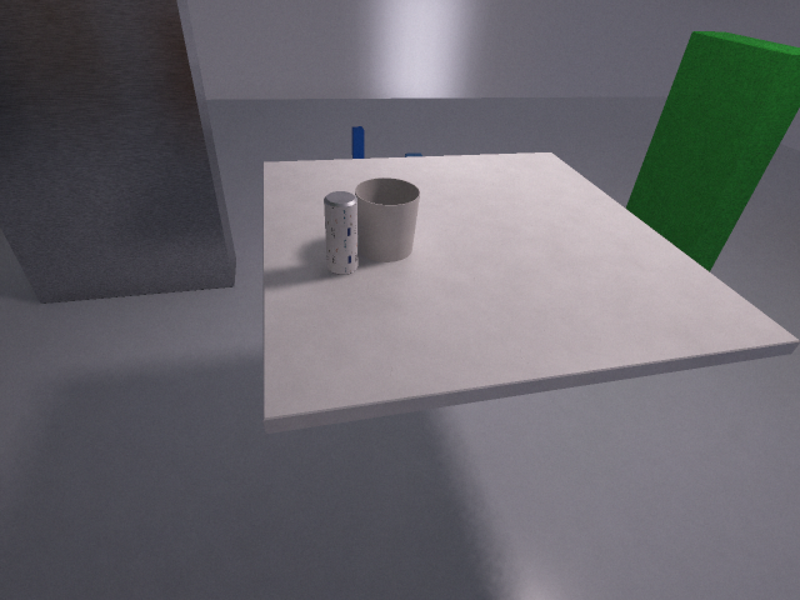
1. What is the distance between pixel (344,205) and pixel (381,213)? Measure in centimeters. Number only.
8
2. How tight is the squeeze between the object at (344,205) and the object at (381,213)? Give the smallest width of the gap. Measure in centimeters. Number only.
2
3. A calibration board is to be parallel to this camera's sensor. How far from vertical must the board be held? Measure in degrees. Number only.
37
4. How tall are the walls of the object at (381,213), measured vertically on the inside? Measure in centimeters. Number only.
11
